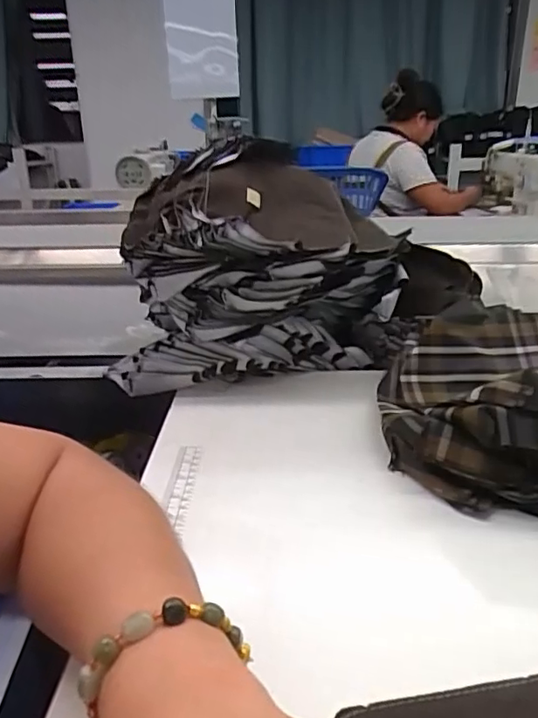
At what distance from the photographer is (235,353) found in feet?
1.951

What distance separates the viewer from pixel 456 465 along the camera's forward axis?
423 millimetres

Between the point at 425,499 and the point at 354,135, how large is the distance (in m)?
2.497

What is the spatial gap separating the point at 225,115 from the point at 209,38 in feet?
0.698

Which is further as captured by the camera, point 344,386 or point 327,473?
point 344,386

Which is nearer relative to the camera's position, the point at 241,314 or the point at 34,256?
the point at 241,314

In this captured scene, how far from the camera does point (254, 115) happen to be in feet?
8.587

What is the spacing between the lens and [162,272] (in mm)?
541

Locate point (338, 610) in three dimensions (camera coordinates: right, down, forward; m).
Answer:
(0.049, 0.177, 0.400)

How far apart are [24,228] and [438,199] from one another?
4.747ft

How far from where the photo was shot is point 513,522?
1.320ft

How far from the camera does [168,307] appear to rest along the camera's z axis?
0.618 meters

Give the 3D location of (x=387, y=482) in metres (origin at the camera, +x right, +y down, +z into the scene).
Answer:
(0.095, 0.099, 0.454)

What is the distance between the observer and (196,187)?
62.0 centimetres

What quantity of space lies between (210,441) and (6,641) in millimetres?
470

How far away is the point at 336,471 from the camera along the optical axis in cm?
47.3

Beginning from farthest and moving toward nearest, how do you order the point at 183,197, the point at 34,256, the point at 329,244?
the point at 34,256 > the point at 183,197 > the point at 329,244

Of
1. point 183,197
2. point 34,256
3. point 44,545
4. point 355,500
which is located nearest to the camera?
point 44,545

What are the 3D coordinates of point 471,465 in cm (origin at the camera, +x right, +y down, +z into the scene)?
(14.9, 7.8, 41.8)

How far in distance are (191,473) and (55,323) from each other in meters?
0.527

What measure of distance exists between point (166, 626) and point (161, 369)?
381 mm

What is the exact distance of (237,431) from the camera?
0.533 m
